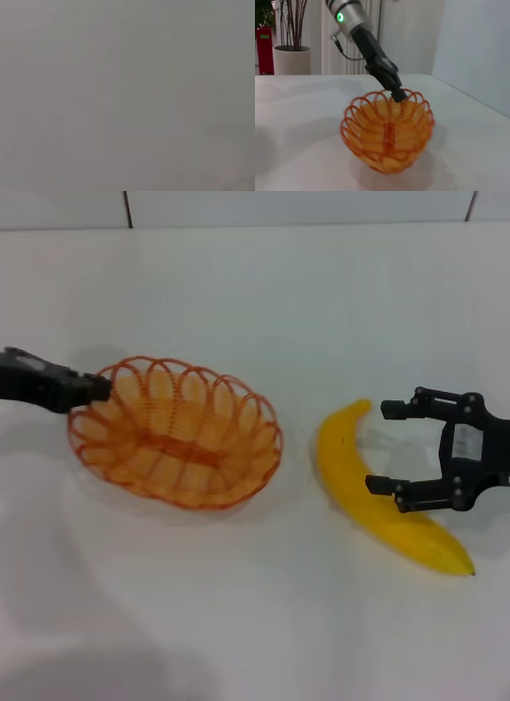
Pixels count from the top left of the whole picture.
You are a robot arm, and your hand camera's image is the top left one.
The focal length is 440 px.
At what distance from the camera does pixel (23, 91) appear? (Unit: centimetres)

34.8 centimetres

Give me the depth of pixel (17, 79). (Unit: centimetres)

35.6 centimetres

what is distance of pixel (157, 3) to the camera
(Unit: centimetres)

47.4 centimetres

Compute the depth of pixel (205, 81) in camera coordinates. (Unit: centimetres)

40.0 centimetres

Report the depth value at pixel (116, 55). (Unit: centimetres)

40.1 centimetres

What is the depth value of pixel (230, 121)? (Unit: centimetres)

37.1 centimetres

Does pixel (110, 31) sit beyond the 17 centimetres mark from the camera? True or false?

True

